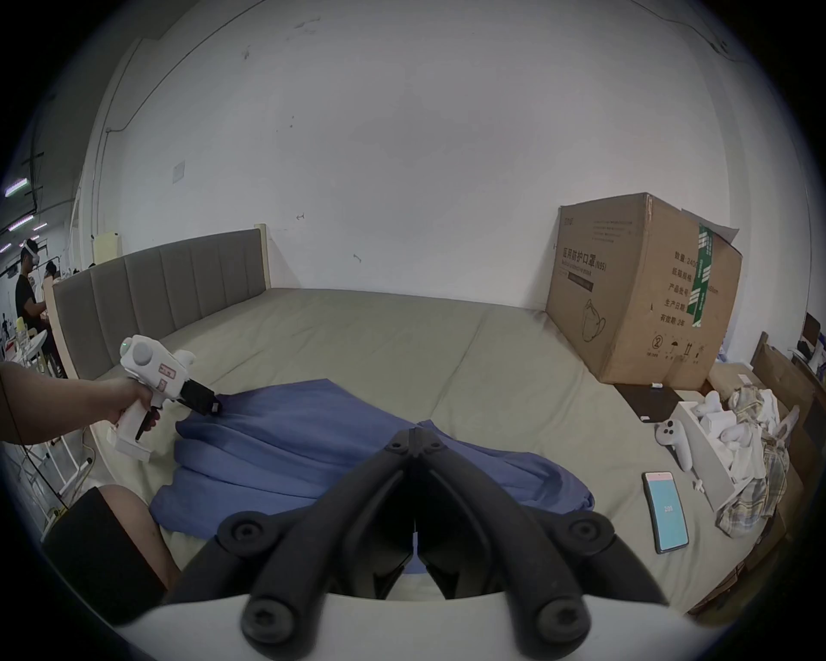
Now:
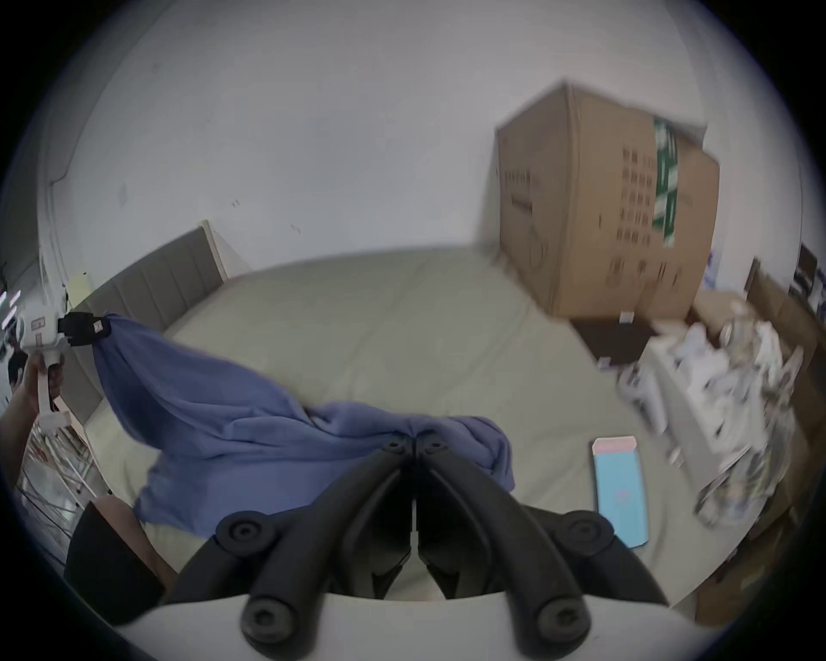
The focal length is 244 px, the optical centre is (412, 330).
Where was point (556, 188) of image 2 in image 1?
[620, 274]
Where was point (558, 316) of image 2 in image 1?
[605, 381]
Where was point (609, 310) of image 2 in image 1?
[644, 380]
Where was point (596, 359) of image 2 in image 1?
[639, 416]
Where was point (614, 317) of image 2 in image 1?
[648, 385]
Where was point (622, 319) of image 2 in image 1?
[654, 386]
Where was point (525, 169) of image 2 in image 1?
[588, 249]
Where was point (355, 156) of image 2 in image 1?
[431, 203]
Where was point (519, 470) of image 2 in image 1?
[599, 495]
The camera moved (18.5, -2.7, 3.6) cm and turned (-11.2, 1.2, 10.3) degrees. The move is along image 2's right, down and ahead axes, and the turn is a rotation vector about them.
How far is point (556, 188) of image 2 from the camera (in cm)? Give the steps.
Match in image 1: (620, 274)
Lens distortion: too large to triangulate
Estimated depth ≈ 40.4 cm
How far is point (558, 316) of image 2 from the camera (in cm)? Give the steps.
Match in image 1: (605, 381)
Lens distortion: too large to triangulate
Estimated depth ≈ 50.3 cm
